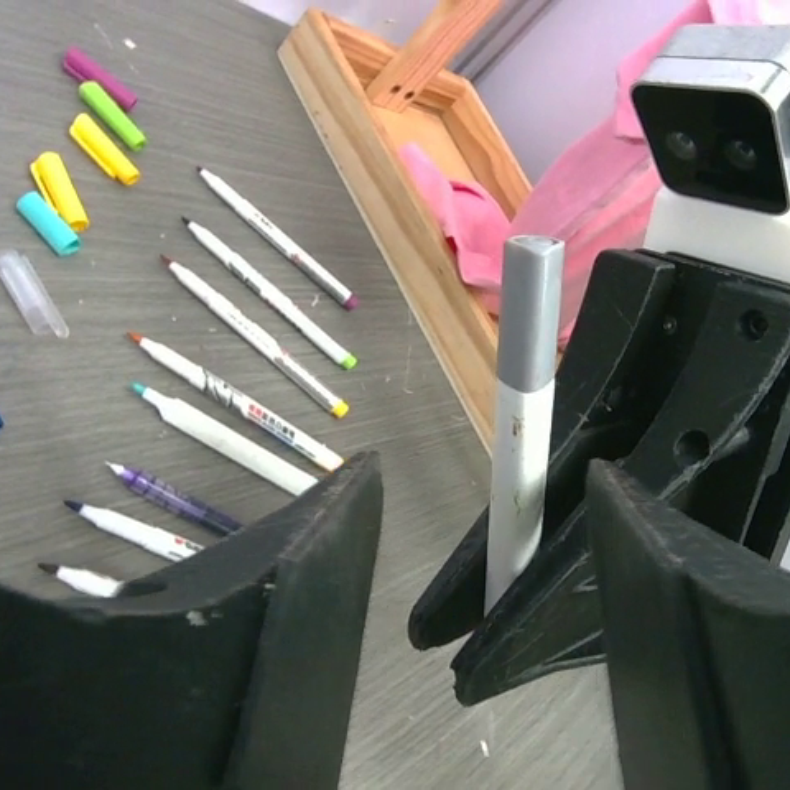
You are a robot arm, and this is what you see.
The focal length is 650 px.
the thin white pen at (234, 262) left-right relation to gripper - left
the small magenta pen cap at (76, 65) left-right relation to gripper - left
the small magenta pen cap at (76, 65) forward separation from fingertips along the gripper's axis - 12 in
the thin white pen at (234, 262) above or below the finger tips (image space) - above
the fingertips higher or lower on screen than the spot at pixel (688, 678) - higher
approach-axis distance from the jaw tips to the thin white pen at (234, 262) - 9 in
